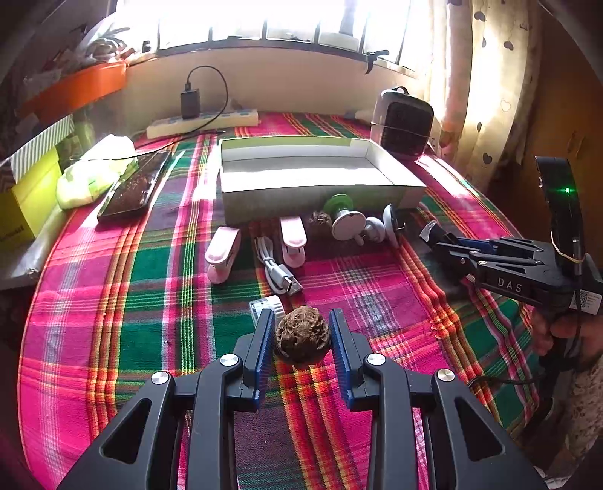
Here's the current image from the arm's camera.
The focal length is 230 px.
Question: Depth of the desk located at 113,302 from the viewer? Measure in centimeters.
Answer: 14.2

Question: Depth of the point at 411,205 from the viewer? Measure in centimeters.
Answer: 27.4

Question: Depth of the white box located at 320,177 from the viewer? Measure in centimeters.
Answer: 29.4

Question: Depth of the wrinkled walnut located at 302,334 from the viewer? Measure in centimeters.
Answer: 10.0

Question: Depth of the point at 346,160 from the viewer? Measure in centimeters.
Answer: 34.4

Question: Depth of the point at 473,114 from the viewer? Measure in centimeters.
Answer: 57.5

